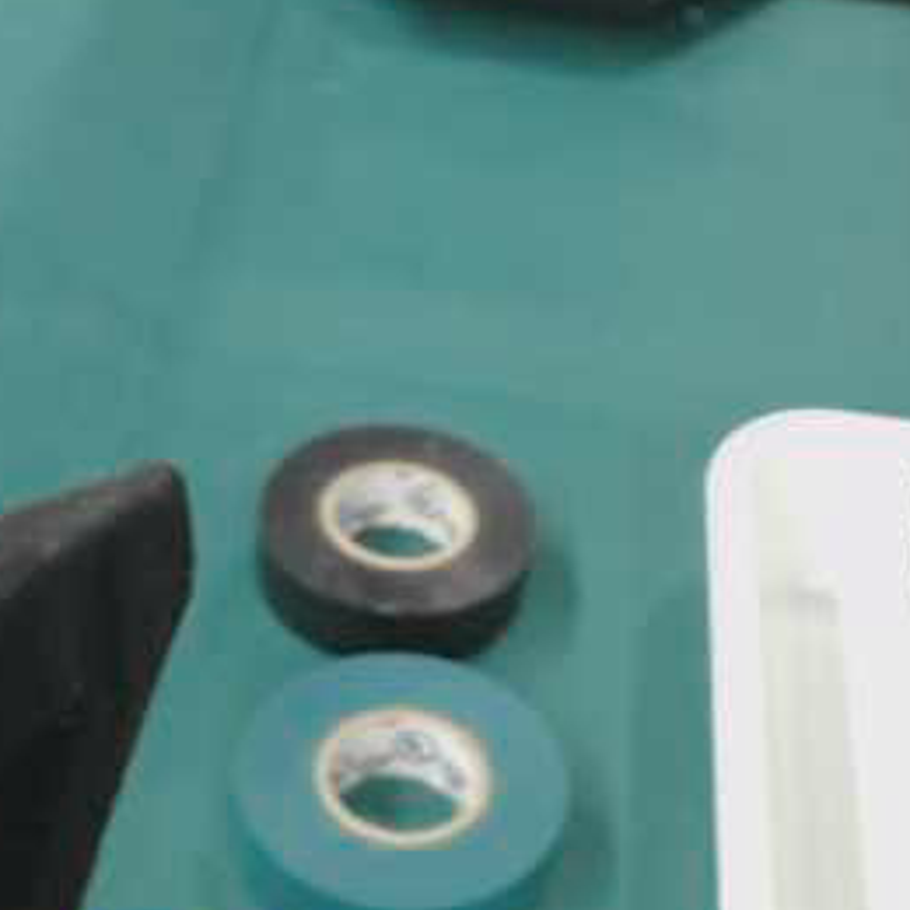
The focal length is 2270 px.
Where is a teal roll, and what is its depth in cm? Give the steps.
Pixel: (397, 785)
Opposite edges: (238, 753), (550, 857)
Apparent size = sqrt((550 - 238)**2 + (857 - 753)**2) = 329 px
Actual size ~ 6.8 cm
Distance from the camera = focal length * actual size / apparent size = 2270 * 6.8 / 329 = 46.9 cm
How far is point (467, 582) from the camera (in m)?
0.510
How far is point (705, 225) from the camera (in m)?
0.674
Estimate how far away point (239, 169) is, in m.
0.655
